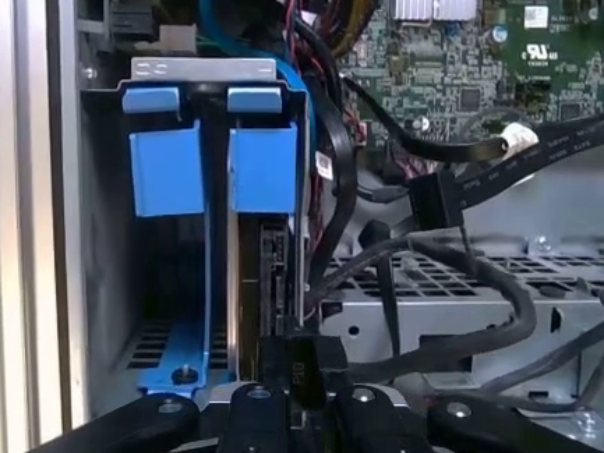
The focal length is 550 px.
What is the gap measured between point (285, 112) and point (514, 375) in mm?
154

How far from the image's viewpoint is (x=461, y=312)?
24.7 centimetres

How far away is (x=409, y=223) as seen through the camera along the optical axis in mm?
310

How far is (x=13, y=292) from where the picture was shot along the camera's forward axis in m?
0.319

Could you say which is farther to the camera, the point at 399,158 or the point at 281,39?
the point at 399,158

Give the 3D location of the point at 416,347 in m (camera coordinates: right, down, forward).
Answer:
(0.049, 0.053, 0.249)

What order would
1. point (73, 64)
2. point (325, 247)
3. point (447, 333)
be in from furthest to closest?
point (447, 333) > point (325, 247) > point (73, 64)

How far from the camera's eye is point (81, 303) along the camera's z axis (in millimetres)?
162

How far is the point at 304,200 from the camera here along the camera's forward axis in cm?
18.1

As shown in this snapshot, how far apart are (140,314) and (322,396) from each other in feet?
0.500

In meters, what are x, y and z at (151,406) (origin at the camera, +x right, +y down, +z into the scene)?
(-0.030, 0.035, 0.109)

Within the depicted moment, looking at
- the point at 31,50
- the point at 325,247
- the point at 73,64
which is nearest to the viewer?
the point at 73,64

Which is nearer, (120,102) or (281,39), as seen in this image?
(120,102)

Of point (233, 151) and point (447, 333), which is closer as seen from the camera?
point (233, 151)

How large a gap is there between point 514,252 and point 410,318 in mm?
126

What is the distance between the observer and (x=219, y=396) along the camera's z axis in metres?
0.119

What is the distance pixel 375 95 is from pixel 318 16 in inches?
2.54

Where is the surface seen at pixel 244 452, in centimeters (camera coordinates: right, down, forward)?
(-0.9, 3.7, 9.2)

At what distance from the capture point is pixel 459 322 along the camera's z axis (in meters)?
0.248

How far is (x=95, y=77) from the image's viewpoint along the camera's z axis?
166mm

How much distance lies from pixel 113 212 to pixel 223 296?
0.175 feet

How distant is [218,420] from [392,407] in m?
0.035

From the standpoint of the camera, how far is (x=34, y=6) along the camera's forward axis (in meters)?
0.294
